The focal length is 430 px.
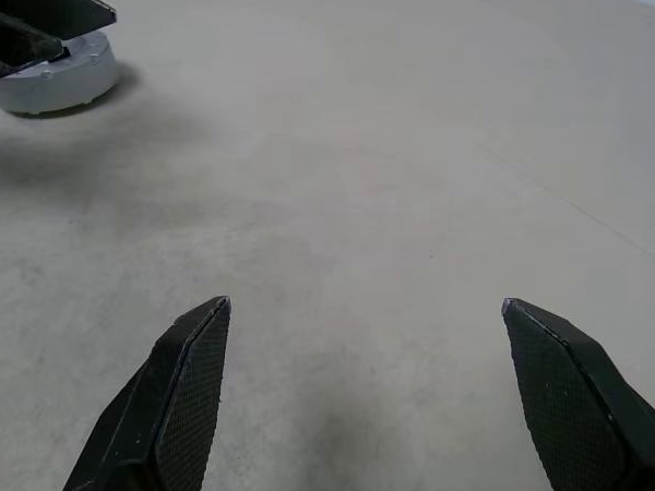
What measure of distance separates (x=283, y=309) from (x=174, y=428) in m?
0.112

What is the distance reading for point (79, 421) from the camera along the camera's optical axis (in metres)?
0.145

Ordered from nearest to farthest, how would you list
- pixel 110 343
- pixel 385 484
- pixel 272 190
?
1. pixel 385 484
2. pixel 110 343
3. pixel 272 190

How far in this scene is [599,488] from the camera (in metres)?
0.065

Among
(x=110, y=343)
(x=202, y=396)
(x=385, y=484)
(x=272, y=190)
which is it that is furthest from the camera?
(x=272, y=190)

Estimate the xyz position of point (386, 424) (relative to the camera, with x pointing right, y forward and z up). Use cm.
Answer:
(2.0, 14.5, -6.1)

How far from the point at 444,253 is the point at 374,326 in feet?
0.175

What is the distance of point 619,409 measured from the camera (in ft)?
0.216

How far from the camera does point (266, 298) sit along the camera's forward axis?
0.182m

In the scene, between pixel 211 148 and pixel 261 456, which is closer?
pixel 261 456

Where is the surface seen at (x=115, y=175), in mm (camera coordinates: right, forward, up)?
(-118, 236, 39)

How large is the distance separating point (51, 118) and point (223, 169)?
0.129 metres

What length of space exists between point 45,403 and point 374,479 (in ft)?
0.386

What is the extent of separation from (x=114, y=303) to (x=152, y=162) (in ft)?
0.326

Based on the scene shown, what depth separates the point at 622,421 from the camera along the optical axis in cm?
6.4

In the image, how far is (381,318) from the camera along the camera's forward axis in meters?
0.176

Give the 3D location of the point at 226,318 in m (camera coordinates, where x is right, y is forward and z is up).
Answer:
(-0.024, 0.102, -0.017)

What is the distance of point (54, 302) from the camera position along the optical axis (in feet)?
0.583

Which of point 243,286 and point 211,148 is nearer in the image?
point 243,286

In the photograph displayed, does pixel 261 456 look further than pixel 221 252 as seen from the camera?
No

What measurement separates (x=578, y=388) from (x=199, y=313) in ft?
0.241

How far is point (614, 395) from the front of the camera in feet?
0.223

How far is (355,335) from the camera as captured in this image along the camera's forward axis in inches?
6.70
